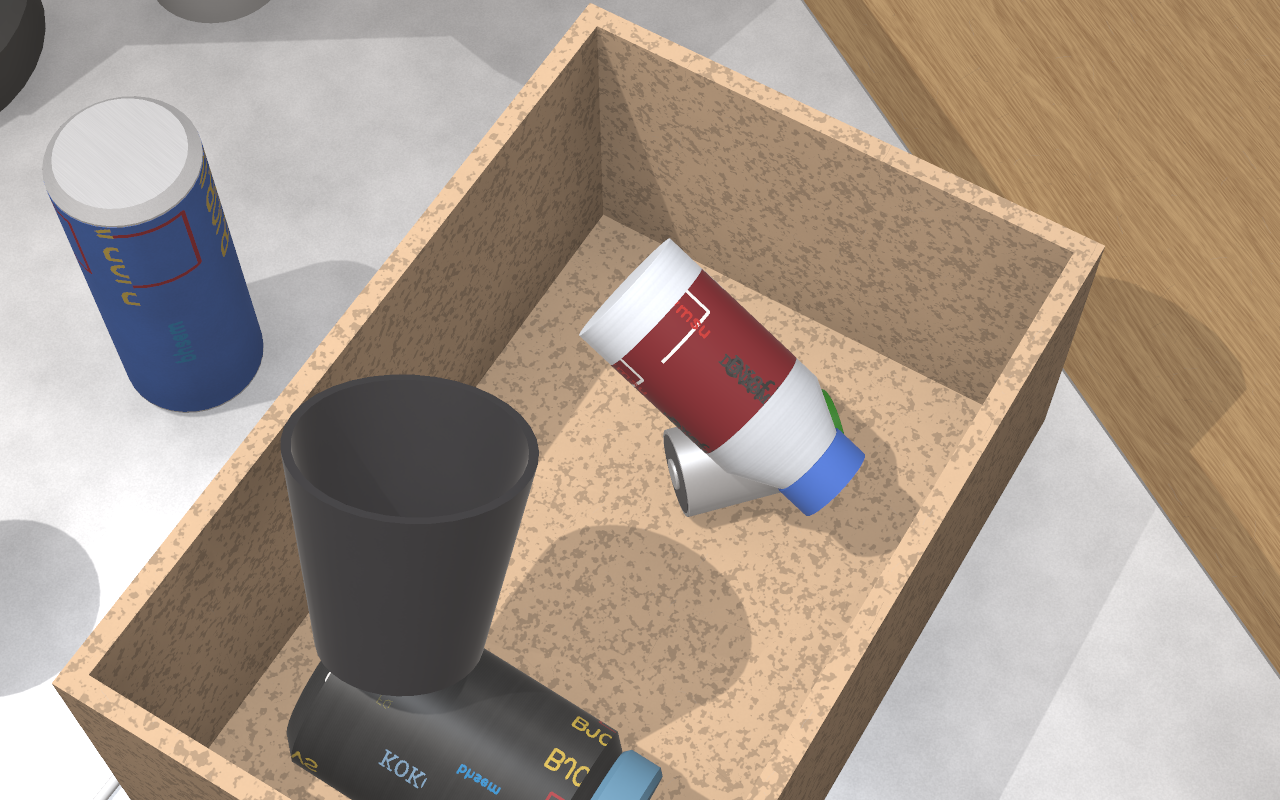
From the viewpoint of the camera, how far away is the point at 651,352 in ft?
2.288

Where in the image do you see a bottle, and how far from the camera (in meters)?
(723, 379), 0.698 meters

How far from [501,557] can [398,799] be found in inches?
3.69

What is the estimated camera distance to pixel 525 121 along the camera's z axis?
71.2 cm

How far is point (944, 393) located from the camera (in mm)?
791

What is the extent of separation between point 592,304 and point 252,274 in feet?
0.446

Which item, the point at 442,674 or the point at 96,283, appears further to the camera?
the point at 96,283

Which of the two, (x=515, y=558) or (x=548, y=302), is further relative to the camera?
(x=548, y=302)

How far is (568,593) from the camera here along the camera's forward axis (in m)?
0.750

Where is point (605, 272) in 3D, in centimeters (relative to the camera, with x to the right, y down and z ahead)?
(-1.4, -5.0, 81.8)

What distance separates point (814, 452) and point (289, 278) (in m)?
0.237

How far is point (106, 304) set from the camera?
2.388 feet

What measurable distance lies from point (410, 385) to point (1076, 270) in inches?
8.67

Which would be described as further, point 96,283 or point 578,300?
point 578,300

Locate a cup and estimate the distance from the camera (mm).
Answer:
(405,571), 596 mm

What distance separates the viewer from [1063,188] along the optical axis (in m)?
1.715

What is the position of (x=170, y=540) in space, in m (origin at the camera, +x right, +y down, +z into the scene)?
(-0.143, 0.043, 0.632)

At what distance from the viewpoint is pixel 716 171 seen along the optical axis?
0.761 metres

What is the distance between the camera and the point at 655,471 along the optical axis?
775mm
